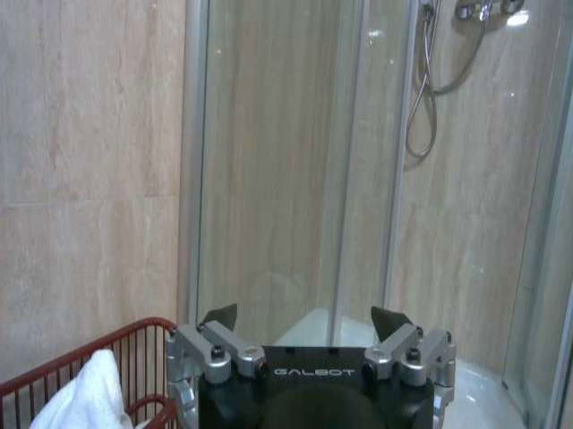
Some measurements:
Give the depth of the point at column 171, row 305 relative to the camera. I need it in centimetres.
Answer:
~63 cm
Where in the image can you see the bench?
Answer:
I can't see the bench here.
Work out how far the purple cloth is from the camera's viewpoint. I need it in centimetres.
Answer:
I don't see the purple cloth anywhere in the frame.
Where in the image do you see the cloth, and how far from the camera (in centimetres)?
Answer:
column 86, row 399, 42 cm
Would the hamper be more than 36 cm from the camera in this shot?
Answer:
yes
